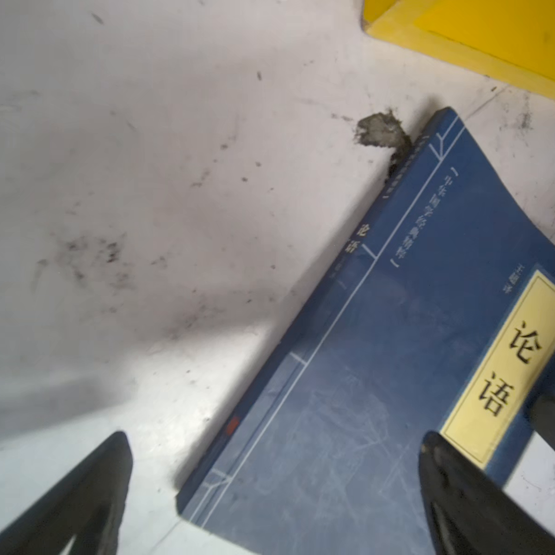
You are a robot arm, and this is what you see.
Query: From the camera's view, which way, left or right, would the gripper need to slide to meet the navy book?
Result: right
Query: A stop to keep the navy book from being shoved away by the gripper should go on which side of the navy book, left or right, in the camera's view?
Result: right
